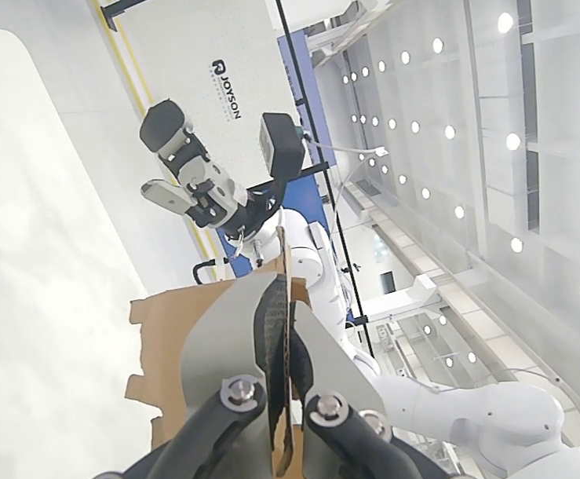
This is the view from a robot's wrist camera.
- distance between the point at <211, 129> and the point at <558, 253> (m): 4.36
- distance between the point at <455, 309> and the point at <473, 165> (m): 2.23
- distance between the point at <62, 35> and the point at <275, 384> (m): 2.50
- depth of the point at <45, 272> (m): 0.44
- depth of the point at <211, 129> (m): 2.98
- depth to the point at <455, 309> (m): 6.02
- which farther the point at <275, 384> or the point at <558, 253>: point at <558, 253>
